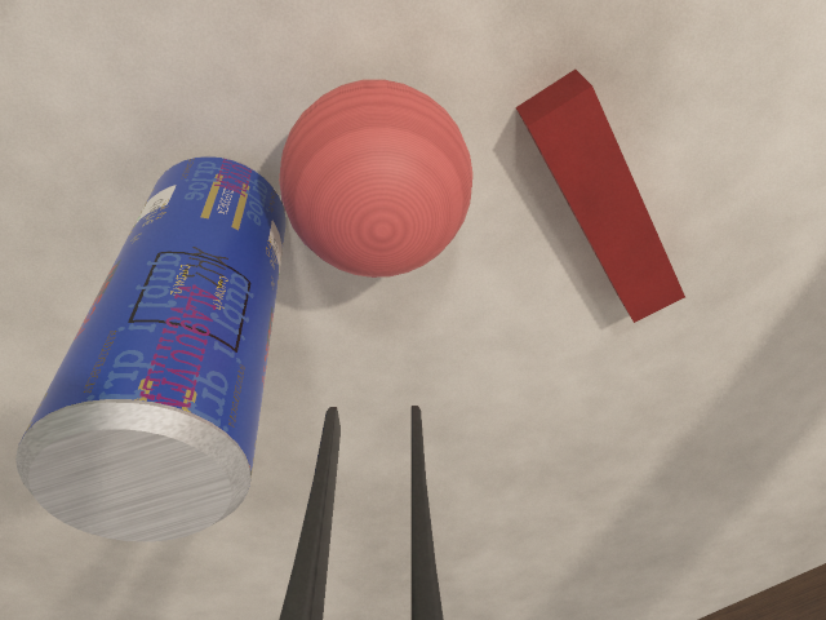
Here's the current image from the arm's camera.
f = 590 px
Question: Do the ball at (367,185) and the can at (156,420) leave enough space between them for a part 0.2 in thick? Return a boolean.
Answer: True

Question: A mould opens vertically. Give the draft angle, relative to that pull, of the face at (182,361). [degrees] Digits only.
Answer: 0

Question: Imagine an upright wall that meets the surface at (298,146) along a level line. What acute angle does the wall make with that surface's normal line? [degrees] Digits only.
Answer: 70

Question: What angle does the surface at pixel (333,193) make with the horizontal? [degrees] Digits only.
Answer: 35

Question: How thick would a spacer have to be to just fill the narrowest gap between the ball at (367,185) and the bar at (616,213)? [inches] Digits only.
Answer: 1.0

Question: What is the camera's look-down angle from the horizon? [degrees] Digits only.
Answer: 51

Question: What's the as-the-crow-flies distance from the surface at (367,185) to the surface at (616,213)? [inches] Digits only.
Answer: 4.6

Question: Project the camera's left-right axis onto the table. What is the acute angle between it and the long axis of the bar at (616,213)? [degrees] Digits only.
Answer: 57

